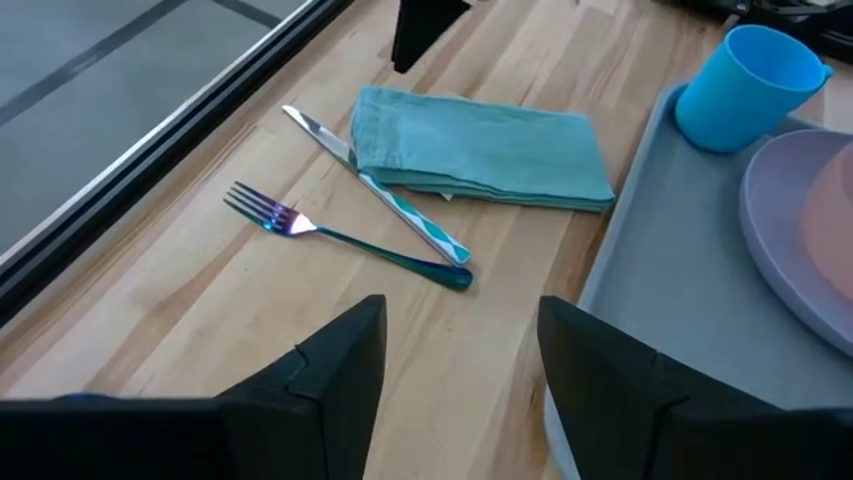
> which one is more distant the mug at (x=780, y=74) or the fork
The mug
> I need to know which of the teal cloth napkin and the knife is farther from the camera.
The teal cloth napkin
